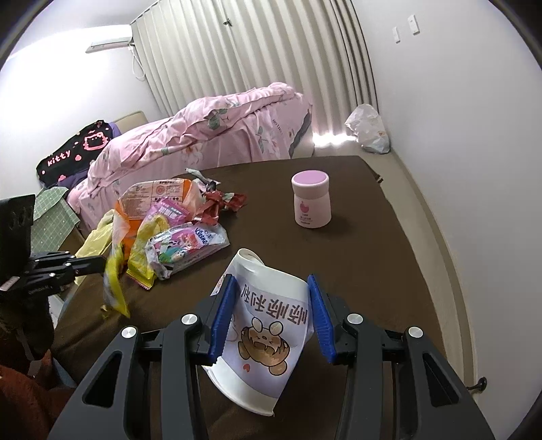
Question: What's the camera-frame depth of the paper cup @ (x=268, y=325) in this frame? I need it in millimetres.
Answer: About 100 mm

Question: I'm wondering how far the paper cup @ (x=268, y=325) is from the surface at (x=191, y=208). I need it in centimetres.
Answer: About 24.3 cm

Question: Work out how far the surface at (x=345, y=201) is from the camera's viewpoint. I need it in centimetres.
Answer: About 32.6 cm

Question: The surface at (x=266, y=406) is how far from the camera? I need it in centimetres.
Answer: About 8.4 cm

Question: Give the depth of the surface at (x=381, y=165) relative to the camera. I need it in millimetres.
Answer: About 1380 mm

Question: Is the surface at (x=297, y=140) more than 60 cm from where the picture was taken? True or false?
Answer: True

